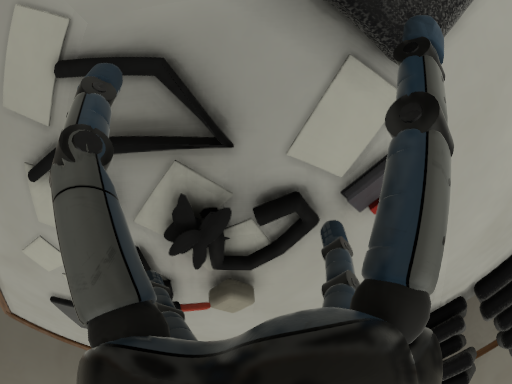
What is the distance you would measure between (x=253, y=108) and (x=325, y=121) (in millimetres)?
66

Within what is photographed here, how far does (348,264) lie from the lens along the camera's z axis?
138 millimetres

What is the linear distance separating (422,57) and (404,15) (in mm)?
98

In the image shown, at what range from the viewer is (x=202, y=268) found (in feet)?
1.174

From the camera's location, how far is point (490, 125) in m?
0.220

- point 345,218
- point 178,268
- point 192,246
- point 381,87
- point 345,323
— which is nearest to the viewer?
point 345,323

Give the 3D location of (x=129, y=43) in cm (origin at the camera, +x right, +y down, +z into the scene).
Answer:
(-9.8, -11.5, 15.2)

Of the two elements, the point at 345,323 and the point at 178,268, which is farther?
the point at 178,268

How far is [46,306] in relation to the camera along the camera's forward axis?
1.627 feet

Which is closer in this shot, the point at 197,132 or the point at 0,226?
the point at 197,132

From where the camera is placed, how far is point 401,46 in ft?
0.233

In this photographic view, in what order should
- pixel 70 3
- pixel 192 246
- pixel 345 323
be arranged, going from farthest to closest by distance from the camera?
1. pixel 192 246
2. pixel 70 3
3. pixel 345 323

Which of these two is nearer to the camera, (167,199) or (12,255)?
(167,199)

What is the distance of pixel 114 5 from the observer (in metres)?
0.129

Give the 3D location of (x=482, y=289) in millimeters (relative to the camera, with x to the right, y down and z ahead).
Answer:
(888, 382, 635)

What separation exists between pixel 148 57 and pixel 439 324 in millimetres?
1188

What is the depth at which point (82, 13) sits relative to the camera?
0.126 meters

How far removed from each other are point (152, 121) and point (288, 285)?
34.7cm

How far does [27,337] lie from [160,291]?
6.870 feet

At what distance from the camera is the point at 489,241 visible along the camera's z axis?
450 millimetres

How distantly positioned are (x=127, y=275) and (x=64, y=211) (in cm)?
2.2

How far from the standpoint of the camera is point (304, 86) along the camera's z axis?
7.56 inches

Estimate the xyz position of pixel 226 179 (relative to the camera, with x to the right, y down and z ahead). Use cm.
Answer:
(-3.0, -1.3, 25.0)
